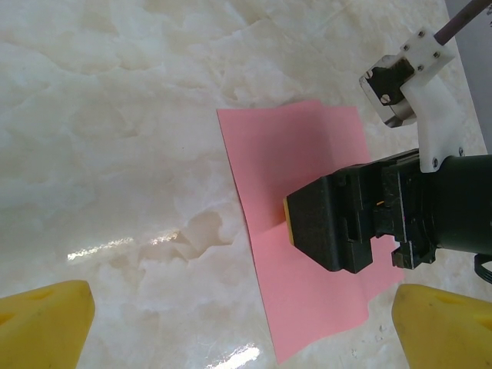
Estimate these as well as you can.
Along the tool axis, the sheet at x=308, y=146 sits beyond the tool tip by 0.190 m.
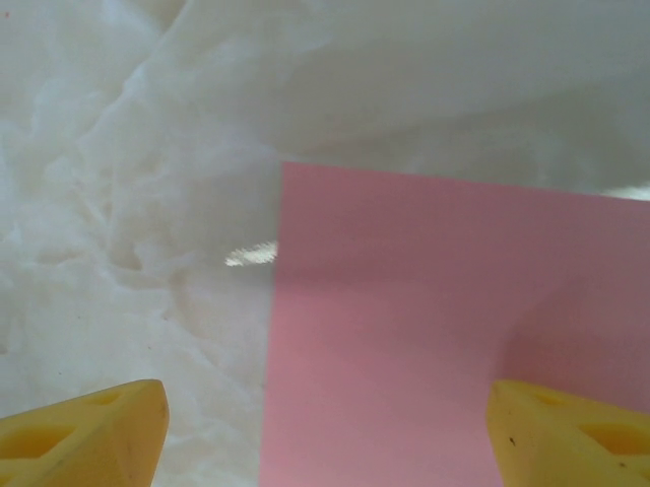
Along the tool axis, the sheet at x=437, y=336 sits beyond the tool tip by 0.015 m.
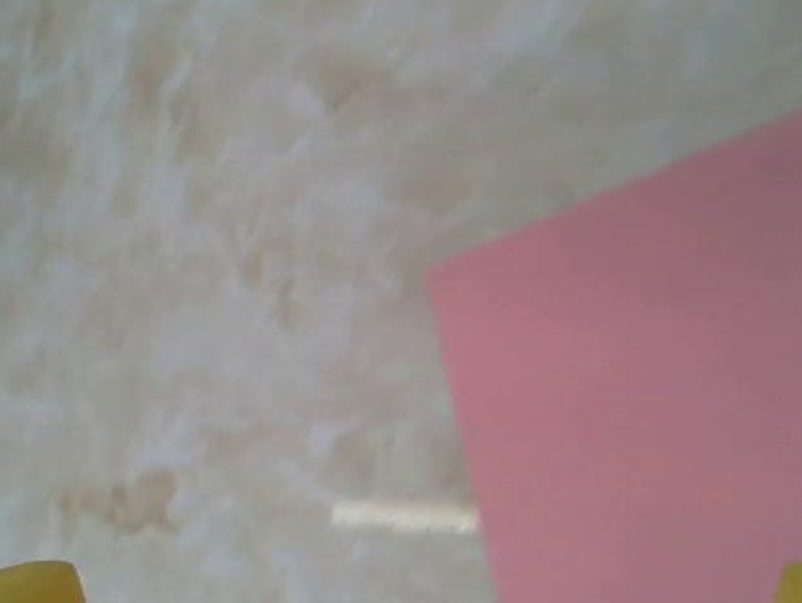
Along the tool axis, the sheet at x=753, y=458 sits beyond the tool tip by 0.102 m.
